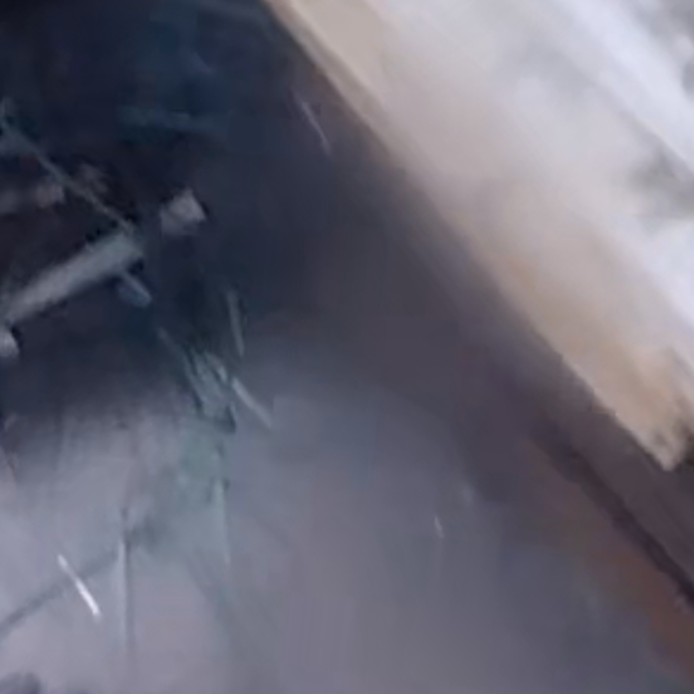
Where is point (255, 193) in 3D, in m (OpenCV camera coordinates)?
(-0.104, -0.174, 1.581)

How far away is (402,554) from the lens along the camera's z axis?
4.685 ft

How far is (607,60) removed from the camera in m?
0.887

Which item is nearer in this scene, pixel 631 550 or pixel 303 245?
pixel 631 550

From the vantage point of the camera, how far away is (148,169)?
5.287ft

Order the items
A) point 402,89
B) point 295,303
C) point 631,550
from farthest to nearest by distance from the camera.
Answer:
point 295,303 > point 631,550 > point 402,89

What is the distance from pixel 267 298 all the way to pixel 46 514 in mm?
340

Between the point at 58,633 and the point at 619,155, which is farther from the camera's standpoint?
the point at 58,633

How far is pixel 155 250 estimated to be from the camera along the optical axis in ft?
5.158

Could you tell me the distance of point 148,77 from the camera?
1.632 meters

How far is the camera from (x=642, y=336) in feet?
3.476

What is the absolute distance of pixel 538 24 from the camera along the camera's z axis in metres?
0.910

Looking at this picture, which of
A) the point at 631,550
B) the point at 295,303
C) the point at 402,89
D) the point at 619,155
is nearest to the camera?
the point at 619,155

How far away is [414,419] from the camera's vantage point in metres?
1.469

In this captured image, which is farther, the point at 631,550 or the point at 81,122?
the point at 81,122

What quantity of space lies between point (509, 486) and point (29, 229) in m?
0.621

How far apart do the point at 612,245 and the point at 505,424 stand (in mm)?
445

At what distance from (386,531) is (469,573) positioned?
9.8 cm

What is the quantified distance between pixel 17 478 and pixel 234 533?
0.242 metres

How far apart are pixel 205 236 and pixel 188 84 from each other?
18.9 centimetres

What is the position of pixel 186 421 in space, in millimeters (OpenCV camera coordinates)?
(-174, 81, 1480)

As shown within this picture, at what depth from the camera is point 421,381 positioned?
1.476 meters

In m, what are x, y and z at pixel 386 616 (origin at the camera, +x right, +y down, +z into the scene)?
(0.041, 0.280, 1.406)
